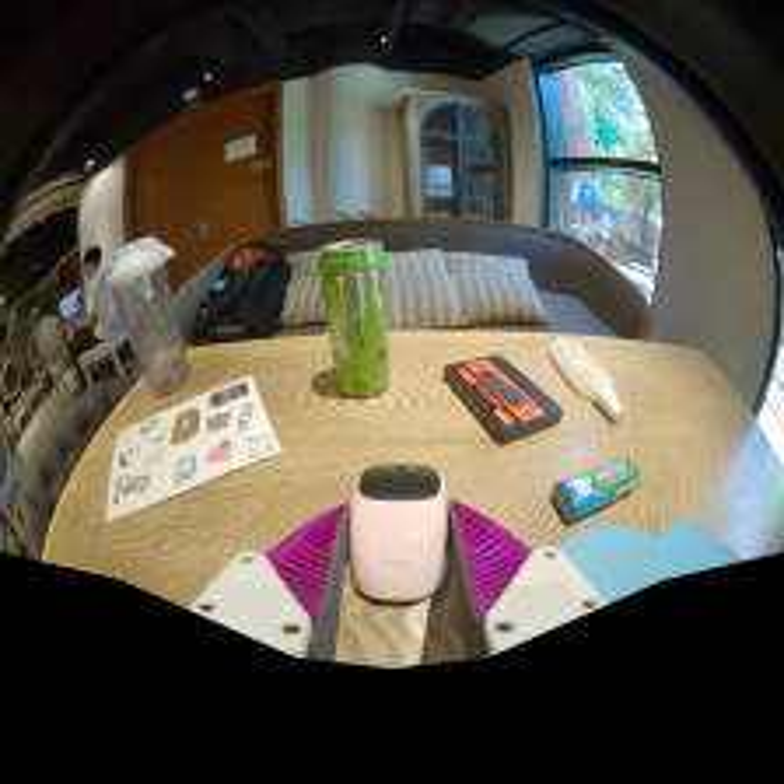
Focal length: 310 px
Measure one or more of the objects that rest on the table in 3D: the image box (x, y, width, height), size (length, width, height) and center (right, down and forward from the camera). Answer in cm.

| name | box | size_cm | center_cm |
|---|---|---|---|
| blue green gum pack | [550, 458, 90, 67] | [8.9, 2.8, 2.1] | [16.2, 7.9, 18.7] |

